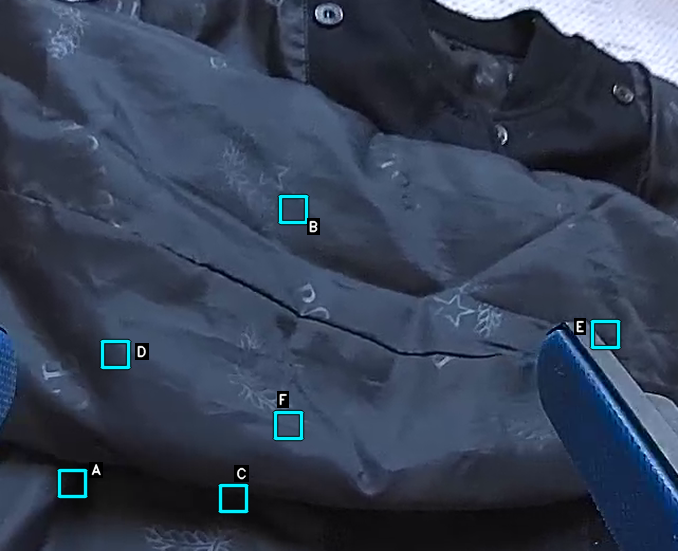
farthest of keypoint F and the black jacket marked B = black jacket marked B
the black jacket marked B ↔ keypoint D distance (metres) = 0.089
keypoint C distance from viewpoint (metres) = 0.207
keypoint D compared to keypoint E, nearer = keypoint D
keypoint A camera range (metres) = 0.193
